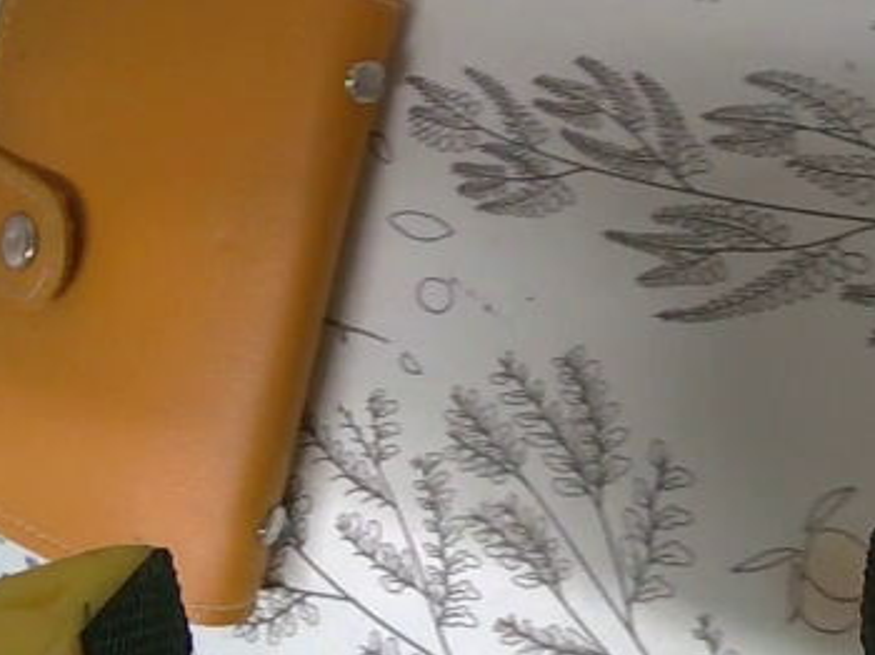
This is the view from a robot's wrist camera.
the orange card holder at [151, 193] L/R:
Left.
